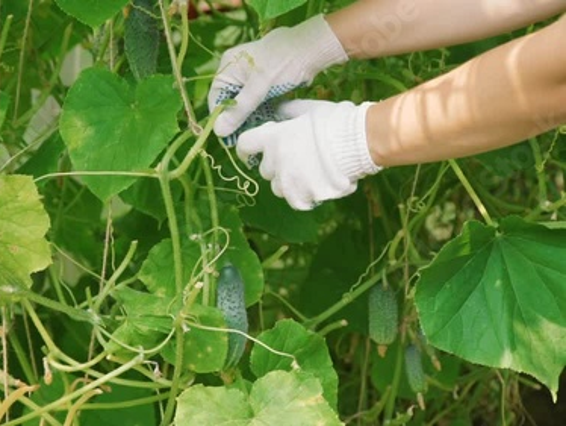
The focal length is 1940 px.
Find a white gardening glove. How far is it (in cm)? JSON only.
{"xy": [312, 150], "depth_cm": 191.8}
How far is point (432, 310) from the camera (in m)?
1.95
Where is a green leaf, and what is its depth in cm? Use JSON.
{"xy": [259, 404], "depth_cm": 185.5}
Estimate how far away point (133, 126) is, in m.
1.96
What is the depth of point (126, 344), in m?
1.92
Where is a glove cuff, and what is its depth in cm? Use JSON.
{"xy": [354, 143], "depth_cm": 188.1}
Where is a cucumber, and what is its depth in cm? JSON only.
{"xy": [232, 311], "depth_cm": 192.9}
